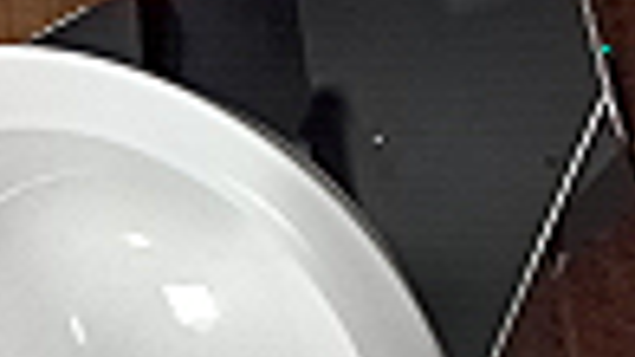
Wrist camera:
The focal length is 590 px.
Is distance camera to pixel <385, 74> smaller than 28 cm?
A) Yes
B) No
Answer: B
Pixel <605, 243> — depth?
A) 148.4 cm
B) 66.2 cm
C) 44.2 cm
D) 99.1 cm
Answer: B
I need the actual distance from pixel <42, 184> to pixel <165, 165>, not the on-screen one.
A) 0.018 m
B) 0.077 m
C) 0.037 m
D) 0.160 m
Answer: C
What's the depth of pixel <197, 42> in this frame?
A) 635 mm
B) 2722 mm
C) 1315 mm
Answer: A
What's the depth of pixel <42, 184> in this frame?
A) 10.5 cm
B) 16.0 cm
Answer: B
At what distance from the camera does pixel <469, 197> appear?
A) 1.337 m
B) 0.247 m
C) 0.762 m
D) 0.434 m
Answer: D
